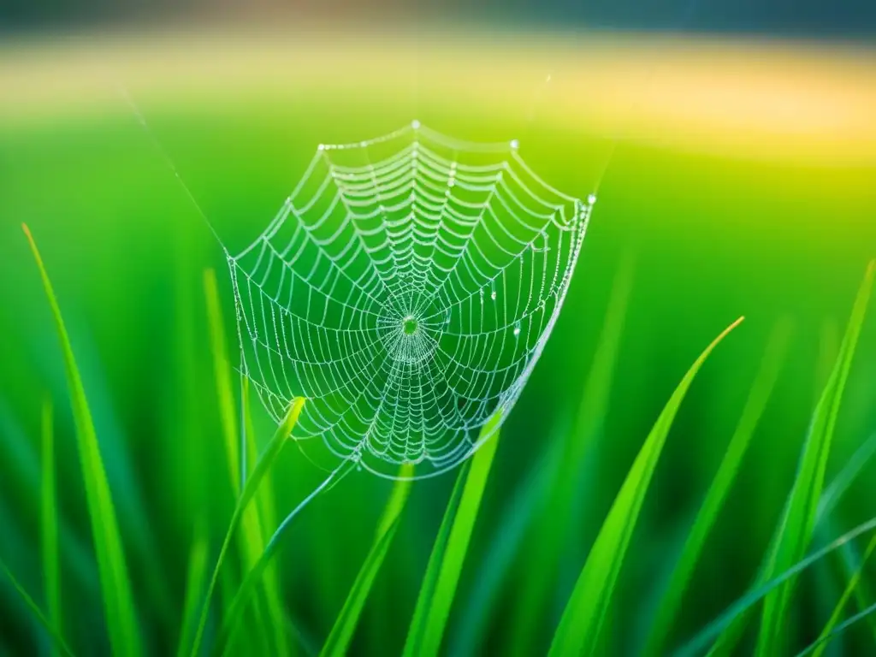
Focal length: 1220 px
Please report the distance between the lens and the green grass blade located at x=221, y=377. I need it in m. 0.633 m.
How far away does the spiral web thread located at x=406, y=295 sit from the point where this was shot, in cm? 63.3 cm.
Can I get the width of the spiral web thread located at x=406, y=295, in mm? 184 mm.
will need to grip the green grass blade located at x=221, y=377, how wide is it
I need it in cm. 0.7 cm.
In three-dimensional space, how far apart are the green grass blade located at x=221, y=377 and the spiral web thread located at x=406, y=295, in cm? 10.5 cm.
